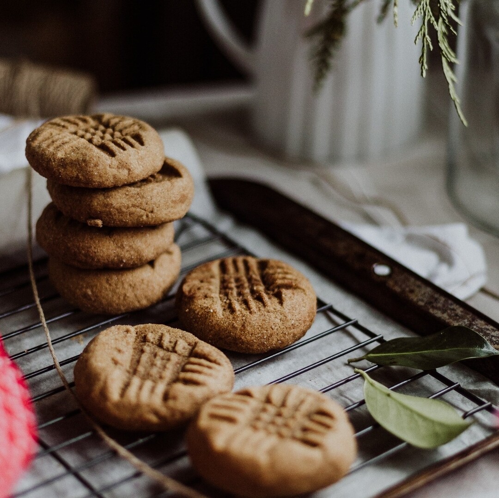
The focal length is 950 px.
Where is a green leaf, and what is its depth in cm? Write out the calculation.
Pixel: (412, 415)
Edges: (364, 395), (458, 435)
Span in pixels = √((458 − 364)² + (435 − 395)²) = 102 px
Real span ≈ 3.5 cm
Depth = focal length × real span ÷ span in pixels = 950 × 3.5 ÷ 102 = 32.6 cm
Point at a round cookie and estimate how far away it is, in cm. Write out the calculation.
Pixel: (149, 376)
Edges: (74, 379), (233, 373)
Span in pixels = √((233 − 74)² + (379 − 373)²) = 159 px
Real span ≈ 5.5 cm
Depth = focal length × real span ÷ span in pixels = 950 × 5.5 ÷ 159 = 32.9 cm
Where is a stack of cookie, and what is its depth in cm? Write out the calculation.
Pixel: (108, 211)
Edges: (92, 115), (128, 310)
Span in pixels = √((128 − 92)² + (310 − 115)²) = 198 px
Real span ≈ 7.6 cm
Depth = focal length × real span ÷ span in pixels = 950 × 7.6 ÷ 198 = 36.5 cm
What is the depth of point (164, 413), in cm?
31.5
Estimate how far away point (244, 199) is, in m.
0.471
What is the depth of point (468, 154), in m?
0.480
